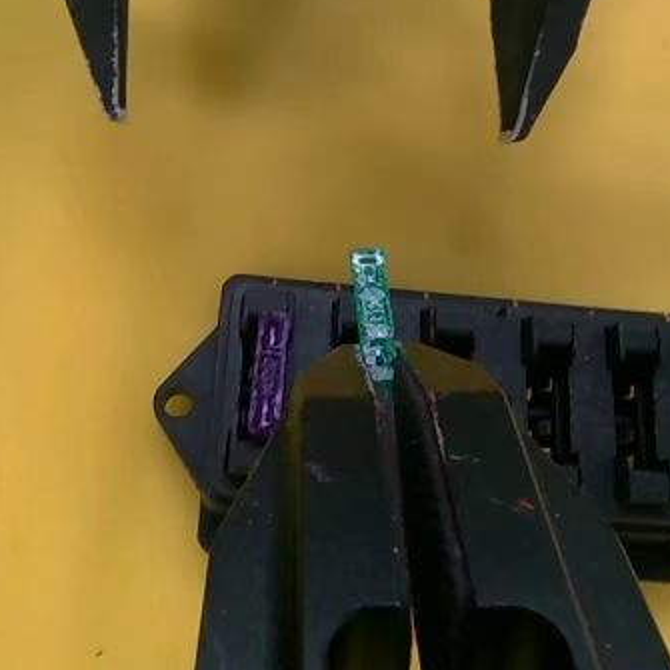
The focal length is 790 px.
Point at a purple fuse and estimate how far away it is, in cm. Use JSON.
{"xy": [273, 325], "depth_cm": 12.4}
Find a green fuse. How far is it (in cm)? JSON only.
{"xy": [375, 287], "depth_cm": 11.5}
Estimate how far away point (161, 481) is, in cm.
14.2
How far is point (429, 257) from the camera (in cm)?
16.2
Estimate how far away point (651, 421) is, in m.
0.129
